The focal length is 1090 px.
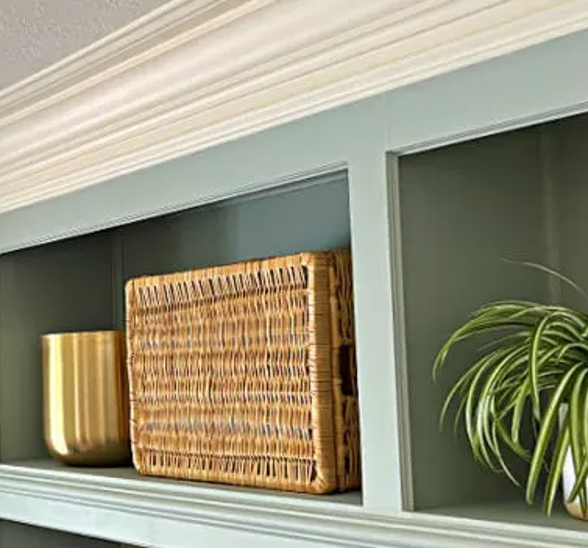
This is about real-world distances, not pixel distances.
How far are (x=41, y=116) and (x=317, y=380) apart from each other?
2.58 feet

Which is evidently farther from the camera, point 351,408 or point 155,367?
point 155,367

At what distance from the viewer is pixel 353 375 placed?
1543mm

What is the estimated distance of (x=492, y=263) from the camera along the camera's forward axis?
146 centimetres

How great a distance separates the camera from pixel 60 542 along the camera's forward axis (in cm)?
232

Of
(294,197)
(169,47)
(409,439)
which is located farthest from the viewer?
(294,197)

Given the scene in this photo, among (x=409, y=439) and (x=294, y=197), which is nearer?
(x=409, y=439)

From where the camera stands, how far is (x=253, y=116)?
1.60 meters

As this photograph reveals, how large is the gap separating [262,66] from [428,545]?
69cm

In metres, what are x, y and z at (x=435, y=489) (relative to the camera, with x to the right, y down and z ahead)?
(0.18, 0.27, 1.38)

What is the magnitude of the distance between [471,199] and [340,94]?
219 millimetres

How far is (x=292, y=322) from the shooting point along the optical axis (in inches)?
61.3

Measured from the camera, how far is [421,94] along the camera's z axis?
1.35 metres

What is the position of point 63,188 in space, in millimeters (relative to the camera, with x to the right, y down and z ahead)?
(-432, -161, 2031)

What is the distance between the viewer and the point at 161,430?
5.94ft

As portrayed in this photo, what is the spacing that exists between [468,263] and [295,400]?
316 millimetres

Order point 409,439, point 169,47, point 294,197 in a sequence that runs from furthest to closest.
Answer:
point 294,197
point 169,47
point 409,439

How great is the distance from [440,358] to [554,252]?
302 mm

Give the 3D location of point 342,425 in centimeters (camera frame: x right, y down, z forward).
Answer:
(7, 21, 152)

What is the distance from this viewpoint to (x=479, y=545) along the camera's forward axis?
4.13 feet

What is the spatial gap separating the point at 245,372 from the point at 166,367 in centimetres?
21

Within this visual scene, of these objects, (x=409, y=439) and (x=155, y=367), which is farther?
(x=155, y=367)

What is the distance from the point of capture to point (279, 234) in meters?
2.01
